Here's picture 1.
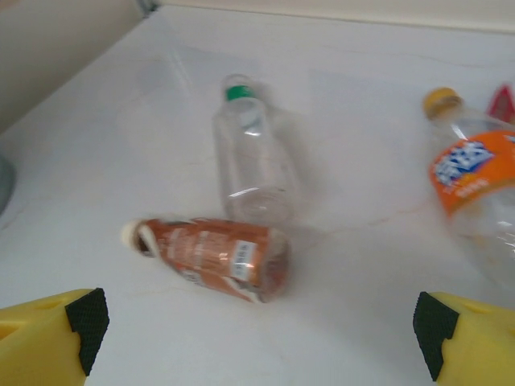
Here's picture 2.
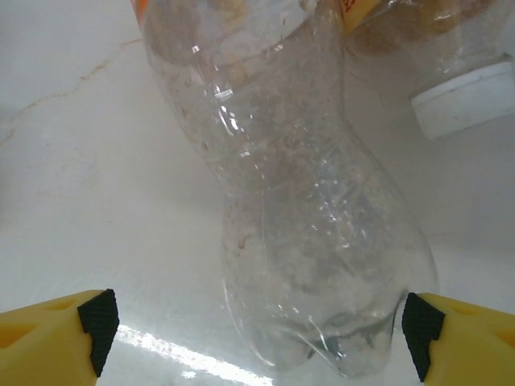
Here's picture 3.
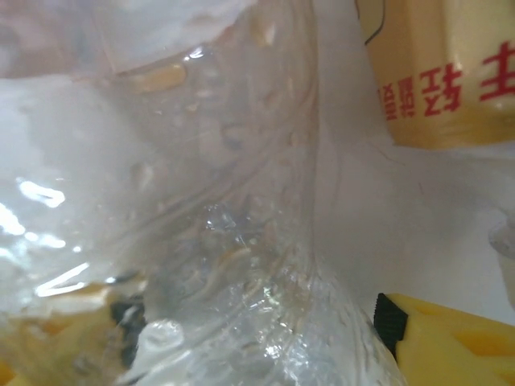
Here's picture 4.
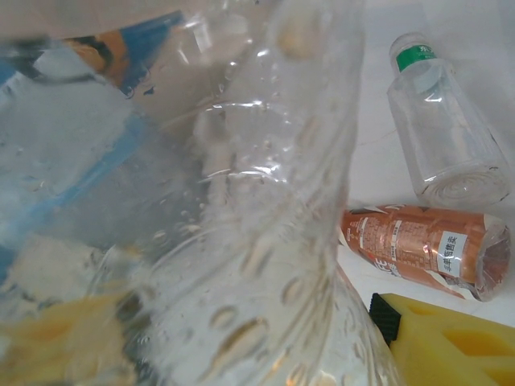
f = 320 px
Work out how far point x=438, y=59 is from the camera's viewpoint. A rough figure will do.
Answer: 28 cm
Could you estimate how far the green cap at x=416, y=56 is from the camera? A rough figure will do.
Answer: 31 cm
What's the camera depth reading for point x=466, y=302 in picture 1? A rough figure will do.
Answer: 8 cm
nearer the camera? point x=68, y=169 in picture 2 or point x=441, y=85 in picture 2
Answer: point x=441, y=85 in picture 2
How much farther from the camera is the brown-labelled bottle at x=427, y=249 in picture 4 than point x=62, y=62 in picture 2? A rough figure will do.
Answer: 4 cm
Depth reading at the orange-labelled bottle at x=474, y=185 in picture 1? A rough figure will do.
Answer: 22 cm
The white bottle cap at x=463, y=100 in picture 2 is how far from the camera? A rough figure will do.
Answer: 10 cm
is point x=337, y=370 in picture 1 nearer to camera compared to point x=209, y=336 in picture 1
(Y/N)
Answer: Y
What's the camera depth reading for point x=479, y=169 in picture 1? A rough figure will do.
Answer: 22 cm
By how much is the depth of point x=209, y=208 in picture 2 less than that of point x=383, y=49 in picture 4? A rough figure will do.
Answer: 26 cm
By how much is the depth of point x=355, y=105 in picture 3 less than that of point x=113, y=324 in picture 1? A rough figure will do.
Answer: 19 cm
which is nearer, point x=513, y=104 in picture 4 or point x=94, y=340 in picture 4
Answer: point x=94, y=340 in picture 4
